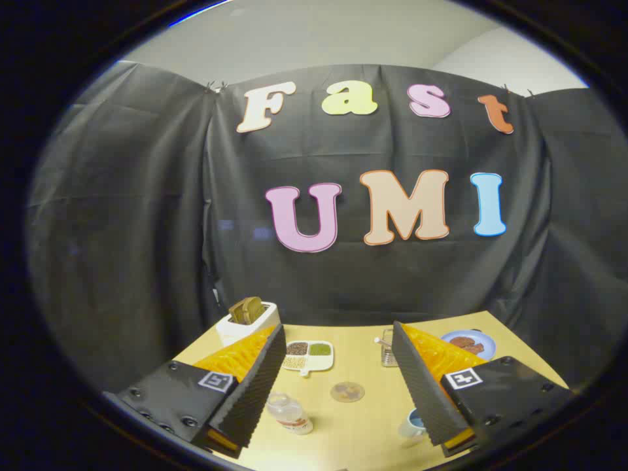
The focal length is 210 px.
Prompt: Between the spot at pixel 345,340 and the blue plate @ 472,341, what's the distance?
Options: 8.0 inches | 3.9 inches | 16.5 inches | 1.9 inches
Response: 16.5 inches

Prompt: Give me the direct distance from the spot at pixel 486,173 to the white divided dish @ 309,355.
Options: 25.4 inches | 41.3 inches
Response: 41.3 inches

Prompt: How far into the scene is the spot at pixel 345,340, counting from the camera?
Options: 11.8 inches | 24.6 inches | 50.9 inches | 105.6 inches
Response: 24.6 inches

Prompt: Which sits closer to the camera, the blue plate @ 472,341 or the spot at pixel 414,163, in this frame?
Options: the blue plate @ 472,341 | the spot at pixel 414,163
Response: the blue plate @ 472,341

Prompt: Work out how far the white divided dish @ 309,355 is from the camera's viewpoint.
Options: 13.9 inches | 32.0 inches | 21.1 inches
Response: 21.1 inches

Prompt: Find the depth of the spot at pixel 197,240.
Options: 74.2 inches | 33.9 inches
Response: 33.9 inches

